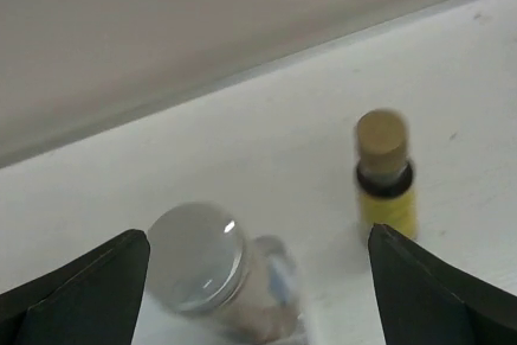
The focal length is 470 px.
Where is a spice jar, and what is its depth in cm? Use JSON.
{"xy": [214, 276], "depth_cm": 23.2}
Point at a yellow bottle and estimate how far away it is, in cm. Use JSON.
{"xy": [385, 173], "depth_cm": 26.4}
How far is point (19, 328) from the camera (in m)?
0.074
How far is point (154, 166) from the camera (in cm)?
46.6
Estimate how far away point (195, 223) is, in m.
0.247
